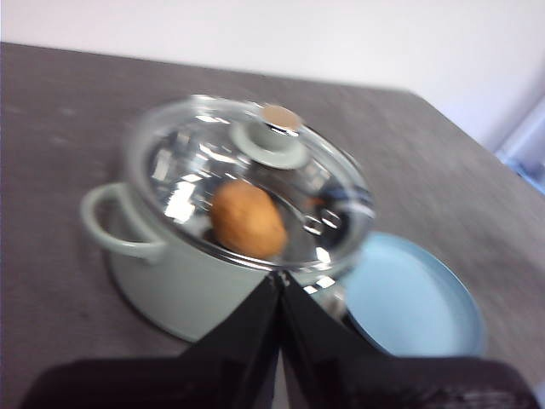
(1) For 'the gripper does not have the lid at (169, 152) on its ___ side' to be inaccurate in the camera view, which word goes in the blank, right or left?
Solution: Left
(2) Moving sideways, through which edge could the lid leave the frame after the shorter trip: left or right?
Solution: Left
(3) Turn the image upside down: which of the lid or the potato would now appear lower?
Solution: The lid
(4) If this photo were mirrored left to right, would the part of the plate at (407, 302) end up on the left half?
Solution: Yes
